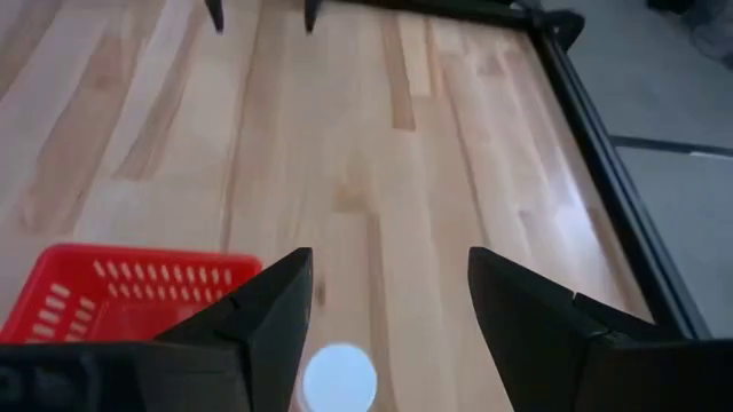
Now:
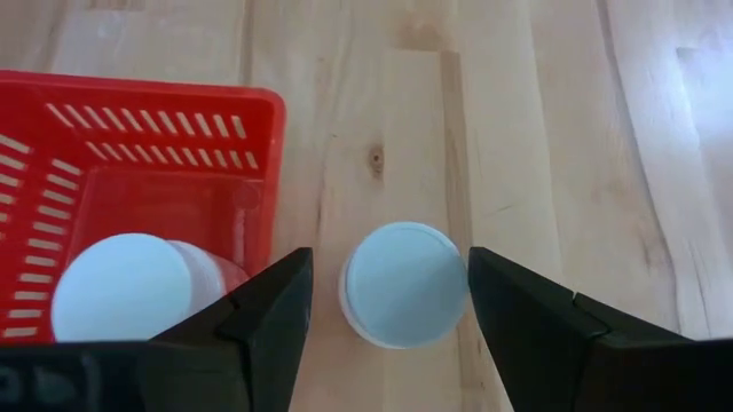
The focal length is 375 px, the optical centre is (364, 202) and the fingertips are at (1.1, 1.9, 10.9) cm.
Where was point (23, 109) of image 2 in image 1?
[78, 266]
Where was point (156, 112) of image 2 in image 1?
[170, 268]
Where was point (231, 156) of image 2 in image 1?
[217, 293]
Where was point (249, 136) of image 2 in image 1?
[233, 282]
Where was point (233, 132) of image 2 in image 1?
[222, 280]
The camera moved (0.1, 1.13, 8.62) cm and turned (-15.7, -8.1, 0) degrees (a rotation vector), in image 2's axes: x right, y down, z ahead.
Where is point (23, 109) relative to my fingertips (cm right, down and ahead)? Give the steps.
Match in image 1: (78, 266)
Lens distortion: small
Corrected for the turn = (78, 266) rotated by (15.7, 8.1, 0) degrees = (156, 161)
Shift in x = 156 - 23 = 133 px
Pixels from centre = 156 - 364 = -208 px
Depth = (focal length * move right - pixels from centre * move ahead) / shift = (375 * 0.1 - (-208) * 8.62) / 133 = (37.5 - (-1792.96)) / 133 = 1830.46 / 133 = 13.8 cm
Right of the camera ≈ -12.7 cm
Down from the camera ≈ -3.5 cm
Offset = (right, down, depth) - fingertips = (-12.7, -3.5, 13.8) - (1.1, 1.9, 10.9) = (-13.8, -5.4, 2.9) cm
Between the fingers? no
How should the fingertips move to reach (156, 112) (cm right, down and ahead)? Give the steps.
Match in image 1: (170, 268)
Lens distortion: small
Corrected for the turn = (170, 268) rotated by (15.7, 8.1, 0) degrees = (235, 163)
Shift in x = 235 - 156 = 79 px
Pixels from centre = 235 - 364 = -129 px
Depth = (focal length * move right - pixels from centre * move ahead) / shift = (375 * 0.1 - (-129) * 8.62) / 79 = (37.5 - (-1111.98)) / 79 = 1149.48 / 79 = 14.6 cm
Right of the camera = (x - centre x) * depth / focal length = (156 - 364) * 14.6 / 375 = -8.1 cm
Down from the camera = (y - centre y) * depth / focal length = (112 - 202) * 14.6 / 375 = -3.5 cm
Offset = (right, down, depth) - fingertips = (-8.1, -3.5, 14.6) - (1.1, 1.9, 10.9) = (-9.2, -5.4, 3.7) cm
Between the fingers? no
